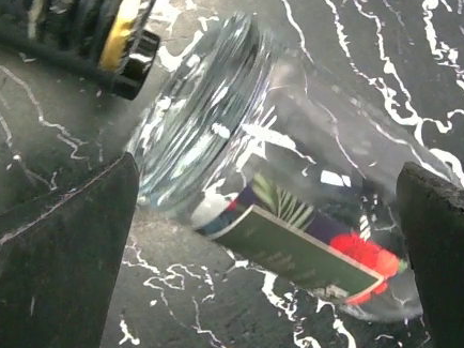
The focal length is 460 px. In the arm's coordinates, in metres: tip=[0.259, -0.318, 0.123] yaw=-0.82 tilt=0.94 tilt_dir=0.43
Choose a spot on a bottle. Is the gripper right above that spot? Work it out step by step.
Bottle: at (271, 198)
Spot straight below the gripper: (239, 160)
Error right in the picture: about 0.013 m
Error up in the picture: about -0.014 m
Picture right, in the arm's axes = (cos(yaw), sin(yaw)) = (cos(-0.82), sin(-0.82)) = (0.682, -0.731)
Picture up, in the arm's axes = (-sin(yaw), cos(yaw)) = (0.731, 0.682)
Move = error right * picture right + error up * picture up = 0.013 * (0.682, -0.731) + (-0.014) * (0.731, 0.682) = (-0.001, -0.019) m
New position = tip + move = (0.259, -0.318) + (-0.001, -0.019) = (0.258, -0.337) m
Distance to move = sqrt((-0.001)^2 + (-0.019)^2) = 0.019 m
Lined up (within 0.02 m)? 0.019 < 0.02, so yes
